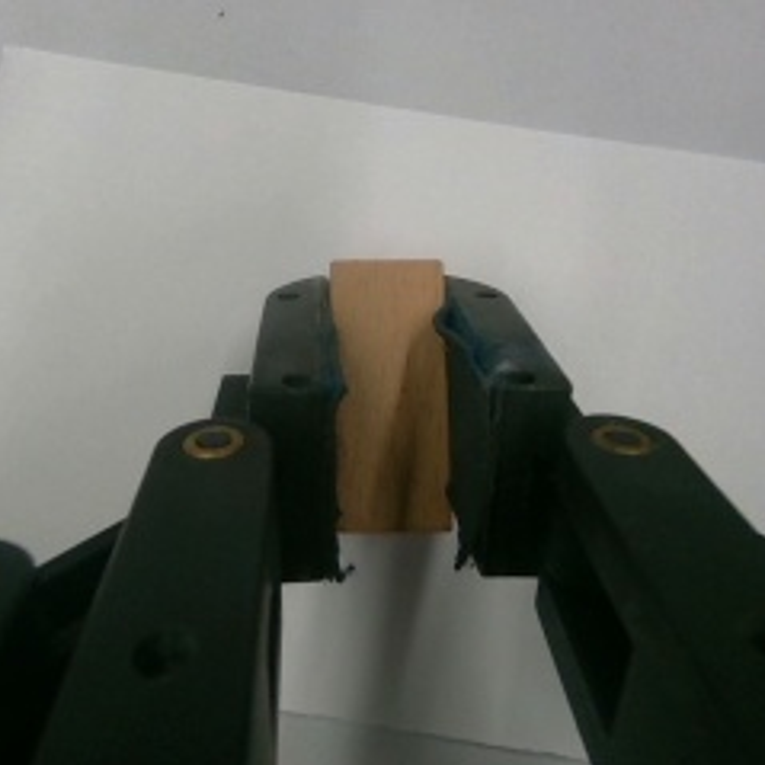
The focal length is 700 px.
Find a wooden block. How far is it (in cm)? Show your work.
Location: (385, 292)
Endpoints: (386, 259), (394, 528)
Span in the image = √((394 - 386)² + (528 - 259)²) = 269 px
True span ≈ 3.8 cm
Distance from the camera = focal length × true span / span in the image = 700 × 3.8 / 269 = 9.9 cm
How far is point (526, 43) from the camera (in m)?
0.122
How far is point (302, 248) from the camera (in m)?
0.116
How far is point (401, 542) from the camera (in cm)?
10.8
